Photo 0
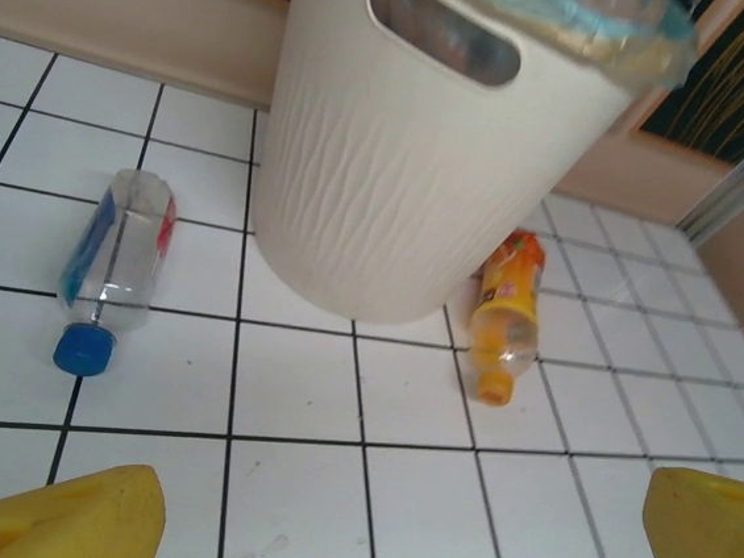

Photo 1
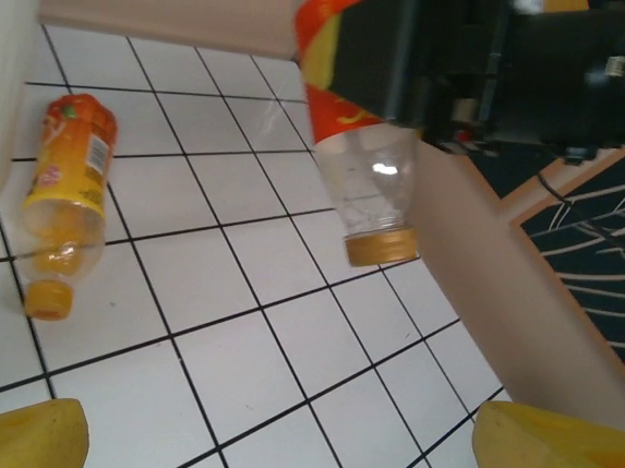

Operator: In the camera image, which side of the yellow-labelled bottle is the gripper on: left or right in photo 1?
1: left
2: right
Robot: 2
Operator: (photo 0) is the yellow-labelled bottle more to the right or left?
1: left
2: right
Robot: 2
